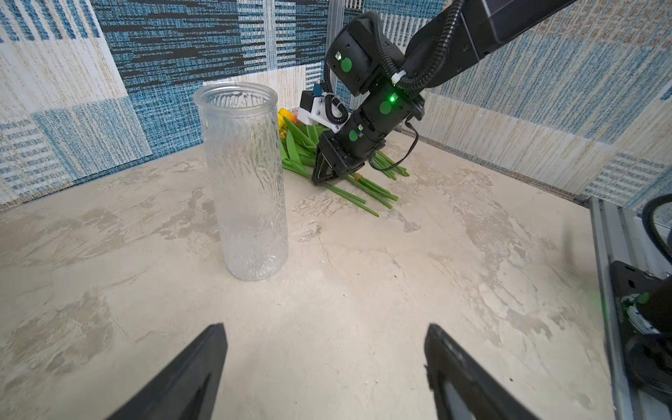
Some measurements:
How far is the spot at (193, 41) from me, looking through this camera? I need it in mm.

474 mm

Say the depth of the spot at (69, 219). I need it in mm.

344 mm

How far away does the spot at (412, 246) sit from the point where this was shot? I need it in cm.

36.0 cm

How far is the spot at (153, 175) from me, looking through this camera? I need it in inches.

17.1 in

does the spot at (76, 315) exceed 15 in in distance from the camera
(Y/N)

N

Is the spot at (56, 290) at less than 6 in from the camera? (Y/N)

N

